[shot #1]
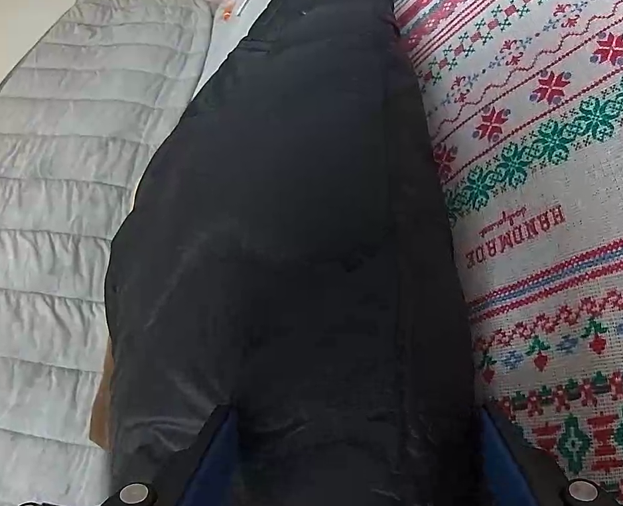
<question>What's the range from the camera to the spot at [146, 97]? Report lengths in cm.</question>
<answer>101.4</answer>
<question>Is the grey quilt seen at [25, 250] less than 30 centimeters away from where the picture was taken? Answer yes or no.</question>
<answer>No</answer>
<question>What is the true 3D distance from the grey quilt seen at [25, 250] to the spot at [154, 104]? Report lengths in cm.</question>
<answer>51.6</answer>
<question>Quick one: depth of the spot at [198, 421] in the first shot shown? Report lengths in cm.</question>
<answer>13.1</answer>
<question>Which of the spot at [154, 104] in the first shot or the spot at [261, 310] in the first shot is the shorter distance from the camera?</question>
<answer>spot at [261, 310] in the first shot</answer>
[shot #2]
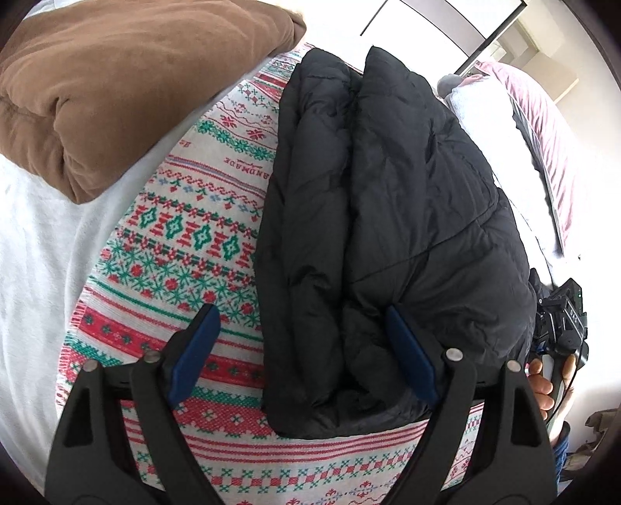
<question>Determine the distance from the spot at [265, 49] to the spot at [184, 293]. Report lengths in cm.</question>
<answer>27.4</answer>
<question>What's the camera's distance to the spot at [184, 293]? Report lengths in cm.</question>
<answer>12.8</answer>
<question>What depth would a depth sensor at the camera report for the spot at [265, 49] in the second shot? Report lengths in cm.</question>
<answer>21.1</answer>
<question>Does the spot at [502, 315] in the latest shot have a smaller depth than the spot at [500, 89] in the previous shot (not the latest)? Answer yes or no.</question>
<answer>Yes</answer>
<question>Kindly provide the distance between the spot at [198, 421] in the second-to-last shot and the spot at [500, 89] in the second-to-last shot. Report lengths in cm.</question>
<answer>17.4</answer>
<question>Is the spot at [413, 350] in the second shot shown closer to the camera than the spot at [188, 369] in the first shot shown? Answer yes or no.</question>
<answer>Yes</answer>
